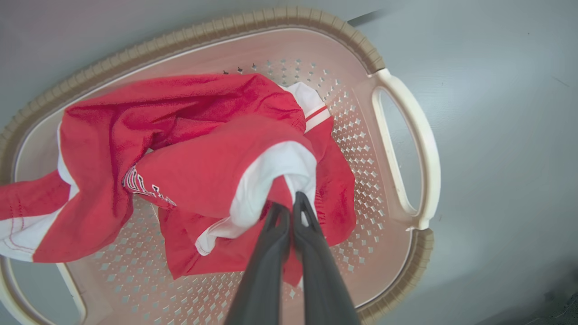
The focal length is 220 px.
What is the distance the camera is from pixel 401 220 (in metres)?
0.157

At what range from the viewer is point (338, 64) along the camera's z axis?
149 mm

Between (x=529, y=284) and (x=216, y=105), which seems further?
(x=529, y=284)

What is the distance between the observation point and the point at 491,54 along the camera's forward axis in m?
0.294

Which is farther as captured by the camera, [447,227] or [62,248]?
[447,227]

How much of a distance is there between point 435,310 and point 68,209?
17.40 inches

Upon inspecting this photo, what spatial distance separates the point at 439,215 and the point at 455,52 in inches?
8.96

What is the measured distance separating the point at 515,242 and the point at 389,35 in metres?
0.354

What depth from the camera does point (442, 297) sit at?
311 millimetres

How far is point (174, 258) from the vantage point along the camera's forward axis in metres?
0.203

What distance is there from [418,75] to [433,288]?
30.1cm

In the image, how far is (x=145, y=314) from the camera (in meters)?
0.202

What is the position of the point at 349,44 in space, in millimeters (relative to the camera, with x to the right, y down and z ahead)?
(36, -70, 130)

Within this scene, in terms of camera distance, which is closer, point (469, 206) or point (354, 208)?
point (354, 208)

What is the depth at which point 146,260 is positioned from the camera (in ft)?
0.747

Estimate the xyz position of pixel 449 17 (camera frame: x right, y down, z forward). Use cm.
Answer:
(22.0, -19.7, 28.7)

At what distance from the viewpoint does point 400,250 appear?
160mm

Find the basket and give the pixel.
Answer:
[270,18]
